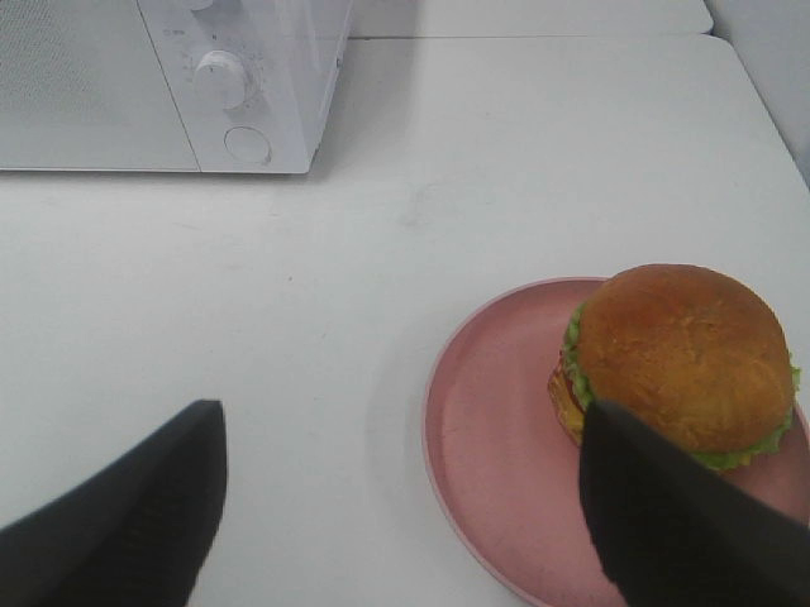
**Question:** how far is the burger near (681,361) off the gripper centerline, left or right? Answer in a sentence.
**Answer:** The lateral move that lines the hand up with the burger near (681,361) is 13.5 centimeters to the right.

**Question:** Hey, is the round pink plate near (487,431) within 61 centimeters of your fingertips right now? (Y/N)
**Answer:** Y

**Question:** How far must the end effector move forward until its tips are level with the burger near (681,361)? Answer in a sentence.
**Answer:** In the gripper's forward direction, the gap from the tips to the burger near (681,361) measures 16.4 centimeters.

